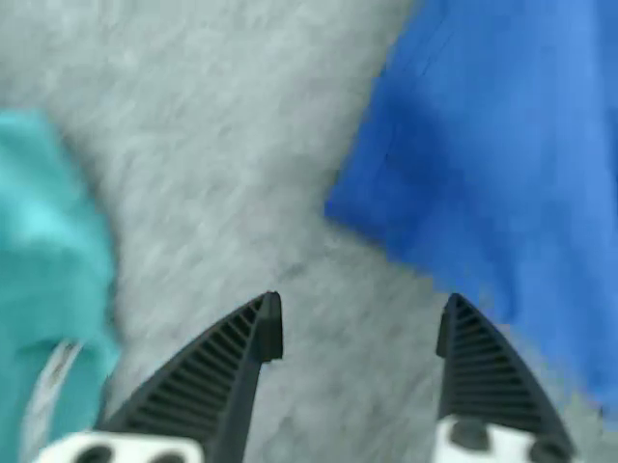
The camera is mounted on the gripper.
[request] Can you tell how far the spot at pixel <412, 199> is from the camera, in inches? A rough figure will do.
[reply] 8 in or so.
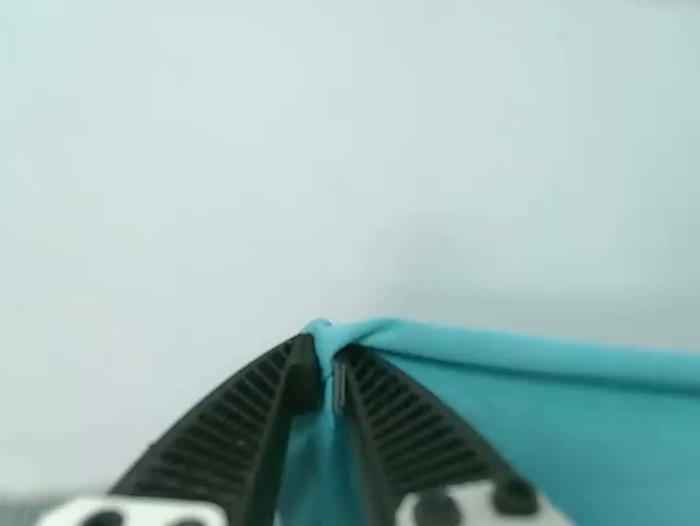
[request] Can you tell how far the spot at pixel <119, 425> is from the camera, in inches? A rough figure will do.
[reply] 16 in or so.
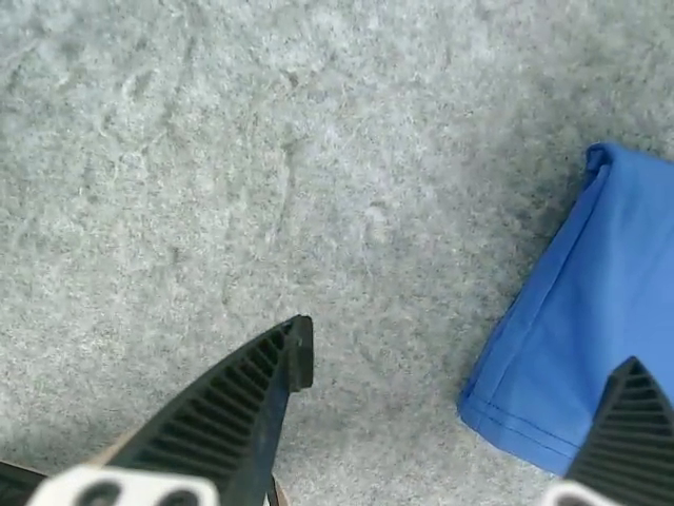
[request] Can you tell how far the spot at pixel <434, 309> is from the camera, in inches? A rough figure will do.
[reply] 10 in or so.
